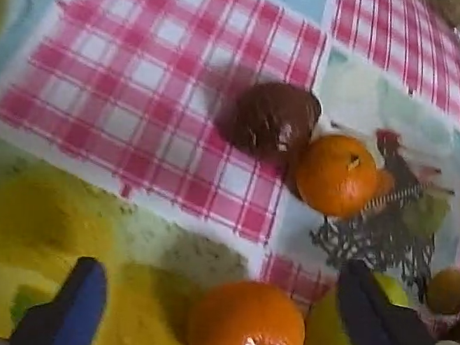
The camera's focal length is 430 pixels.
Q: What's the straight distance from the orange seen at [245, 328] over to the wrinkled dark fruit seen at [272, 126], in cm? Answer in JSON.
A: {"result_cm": 7.4}
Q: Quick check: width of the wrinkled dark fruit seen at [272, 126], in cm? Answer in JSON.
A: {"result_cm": 3.1}
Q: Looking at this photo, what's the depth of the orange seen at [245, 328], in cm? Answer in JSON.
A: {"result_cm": 12.4}
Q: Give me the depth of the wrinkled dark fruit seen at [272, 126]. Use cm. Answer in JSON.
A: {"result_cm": 16.0}
